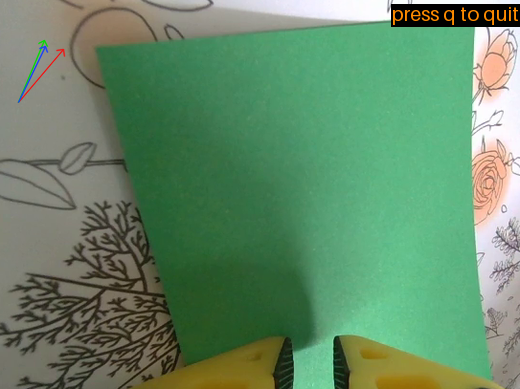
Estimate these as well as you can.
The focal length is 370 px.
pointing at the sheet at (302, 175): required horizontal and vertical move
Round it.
left: 0 centimetres; up: 4 centimetres
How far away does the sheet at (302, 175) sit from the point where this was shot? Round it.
8 centimetres
